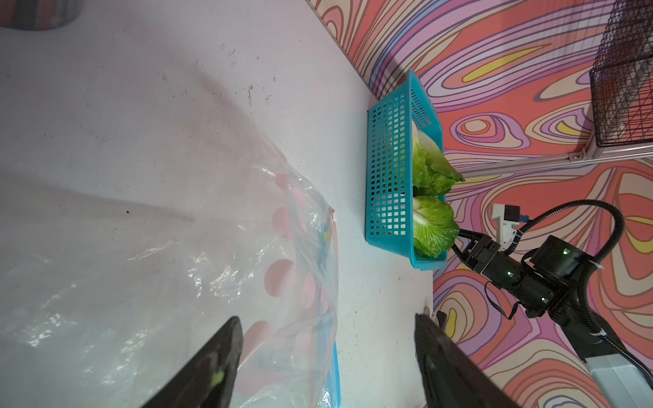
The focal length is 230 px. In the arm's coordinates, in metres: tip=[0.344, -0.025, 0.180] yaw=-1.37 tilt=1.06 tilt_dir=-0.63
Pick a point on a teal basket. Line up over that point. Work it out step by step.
Teal basket: pixel (404, 105)
Going straight down, the gripper lands at: (174, 284)
Gap right in the picture: about 0.322 m
Gap up in the picture: about 0.264 m
Picture right, in the arm's axes = (cos(yaw), sin(yaw)) = (cos(-1.37), sin(-1.37)) = (0.199, -0.980)
Picture up, in the arm's axes = (-sin(yaw), cos(yaw)) = (0.980, 0.199)
Move = gap right * picture right + gap up * picture up = 0.322 * (0.199, -0.980) + 0.264 * (0.980, 0.199) = (0.323, -0.263) m
Target = tip + move = (0.344, -0.025) + (0.323, -0.263) = (0.667, -0.288) m
Distance to move = sqrt(0.323^2 + (-0.263)^2) = 0.417 m
Lined up before the move (within 0.02 m)? 0.417 >= 0.02, so no
